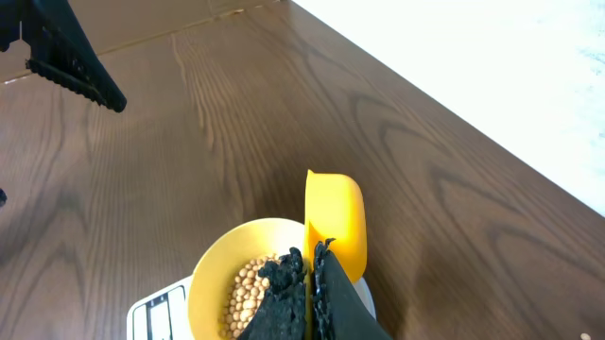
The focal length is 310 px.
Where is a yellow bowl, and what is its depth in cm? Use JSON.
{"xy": [263, 236], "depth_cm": 28.0}
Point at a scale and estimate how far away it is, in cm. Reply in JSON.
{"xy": [156, 319], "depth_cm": 28.9}
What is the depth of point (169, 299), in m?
0.298
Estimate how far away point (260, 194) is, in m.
0.399
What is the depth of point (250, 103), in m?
0.543
